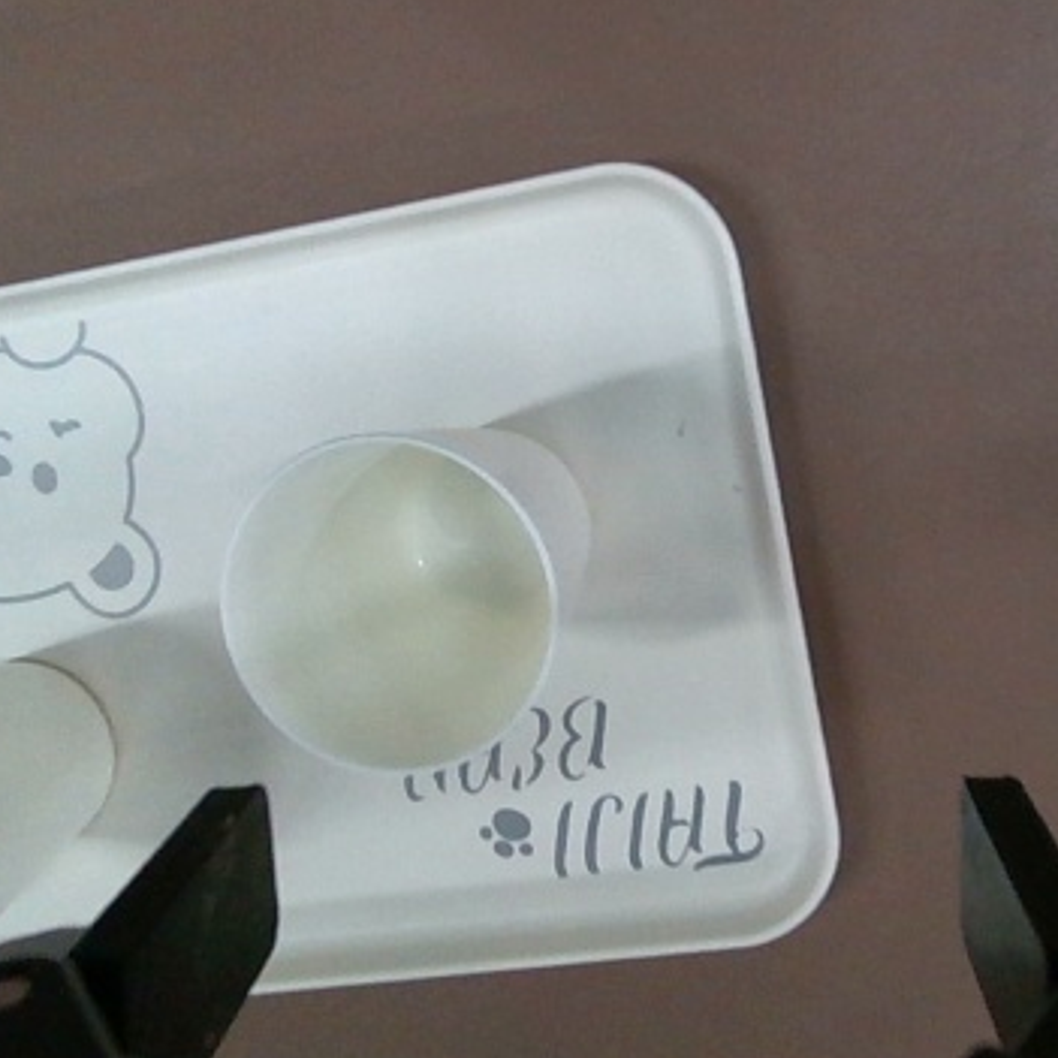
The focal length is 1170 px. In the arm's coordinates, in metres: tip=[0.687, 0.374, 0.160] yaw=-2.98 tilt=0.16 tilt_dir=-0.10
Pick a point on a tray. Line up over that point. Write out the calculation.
Tray: pixel (625, 296)
Spot straight below the gripper: (739, 540)
Error right in the picture ≈ -0.031 m
Error up in the picture ≈ 0.068 m
Picture right, in the arm's axes = (cos(yaw), sin(yaw)) = (cos(-2.98), sin(-2.98)) = (-0.987, -0.161)
Picture up, in the arm's axes = (-sin(yaw), cos(yaw)) = (0.161, -0.987)
Move = error right × picture right + error up × picture up = -0.031 × (-0.987, -0.161) + 0.068 × (0.161, -0.987) = (0.042, -0.062) m
Goal = tip + move = (0.687, 0.374) + (0.042, -0.062) = (0.729, 0.312) m
Length of the move = √(0.042² + (-0.062)²) = 0.075 m
Lined up before moving (within 0.02 m)? 0.075 ≥ 0.02, so no
